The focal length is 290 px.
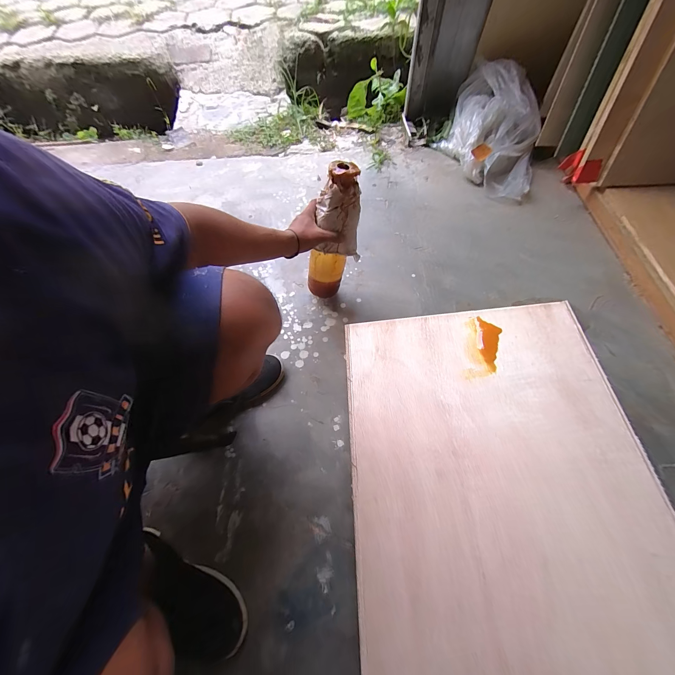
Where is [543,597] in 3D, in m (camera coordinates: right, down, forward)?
(0.256, 0.324, 0.357)

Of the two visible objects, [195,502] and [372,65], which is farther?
[372,65]

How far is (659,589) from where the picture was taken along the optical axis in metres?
0.344

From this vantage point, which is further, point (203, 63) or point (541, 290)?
point (203, 63)

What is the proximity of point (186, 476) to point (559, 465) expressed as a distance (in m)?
0.667

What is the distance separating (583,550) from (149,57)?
7.153 feet

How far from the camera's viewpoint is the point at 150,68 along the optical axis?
1337 mm

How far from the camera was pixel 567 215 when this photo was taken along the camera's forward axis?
0.928 metres

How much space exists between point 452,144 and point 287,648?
1455 millimetres

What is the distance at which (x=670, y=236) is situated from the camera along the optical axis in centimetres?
73.8

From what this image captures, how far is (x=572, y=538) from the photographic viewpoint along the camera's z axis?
1.242ft

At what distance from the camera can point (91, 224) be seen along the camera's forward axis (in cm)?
17.7

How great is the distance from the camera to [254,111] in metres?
1.322

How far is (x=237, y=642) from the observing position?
450 mm

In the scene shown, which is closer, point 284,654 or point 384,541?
point 384,541

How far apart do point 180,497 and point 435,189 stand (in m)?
1.152

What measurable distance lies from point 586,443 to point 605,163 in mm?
904

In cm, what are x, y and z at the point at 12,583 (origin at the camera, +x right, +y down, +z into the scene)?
(-16.8, 12.8, 14.9)

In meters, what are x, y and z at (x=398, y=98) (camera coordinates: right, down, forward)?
(0.260, -1.021, 1.223)

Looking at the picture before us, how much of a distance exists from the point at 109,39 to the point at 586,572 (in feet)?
8.025

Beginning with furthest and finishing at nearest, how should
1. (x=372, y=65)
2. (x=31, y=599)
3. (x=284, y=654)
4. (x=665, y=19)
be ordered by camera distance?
(x=372, y=65) → (x=665, y=19) → (x=284, y=654) → (x=31, y=599)

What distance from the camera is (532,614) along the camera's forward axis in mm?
351

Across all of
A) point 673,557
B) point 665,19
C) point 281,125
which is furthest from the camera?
point 281,125
